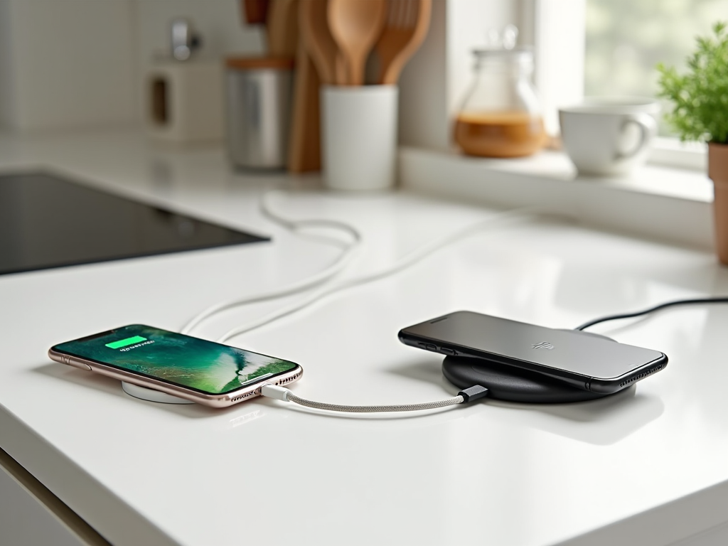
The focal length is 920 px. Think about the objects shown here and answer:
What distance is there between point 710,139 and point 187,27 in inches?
55.5

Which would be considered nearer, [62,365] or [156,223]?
[62,365]

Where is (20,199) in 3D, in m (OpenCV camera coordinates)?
(-0.52, -0.11, 1.41)

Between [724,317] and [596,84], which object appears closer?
[724,317]

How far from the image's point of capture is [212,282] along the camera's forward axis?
950 millimetres

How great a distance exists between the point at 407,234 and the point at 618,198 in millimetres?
275

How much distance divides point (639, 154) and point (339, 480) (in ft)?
2.77

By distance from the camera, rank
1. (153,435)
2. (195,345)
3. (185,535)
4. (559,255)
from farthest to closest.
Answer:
(559,255) → (195,345) → (153,435) → (185,535)

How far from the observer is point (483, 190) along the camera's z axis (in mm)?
1384

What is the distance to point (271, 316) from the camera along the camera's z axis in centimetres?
81

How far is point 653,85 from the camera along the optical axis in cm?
145

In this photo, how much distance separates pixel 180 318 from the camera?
2.70ft

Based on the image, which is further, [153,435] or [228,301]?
[228,301]

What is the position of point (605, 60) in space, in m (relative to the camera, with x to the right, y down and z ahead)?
(0.40, -0.35, 1.53)

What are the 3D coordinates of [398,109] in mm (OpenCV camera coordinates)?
(61, -289, 1631)

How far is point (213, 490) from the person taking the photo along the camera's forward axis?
0.50 metres

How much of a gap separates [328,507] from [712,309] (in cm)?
49

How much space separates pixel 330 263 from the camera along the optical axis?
1033 millimetres

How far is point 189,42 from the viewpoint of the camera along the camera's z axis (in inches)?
82.5

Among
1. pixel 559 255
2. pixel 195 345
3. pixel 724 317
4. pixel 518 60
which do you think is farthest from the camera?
pixel 518 60

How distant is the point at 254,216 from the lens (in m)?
1.32

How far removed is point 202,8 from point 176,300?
1541 millimetres

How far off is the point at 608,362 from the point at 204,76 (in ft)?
5.25
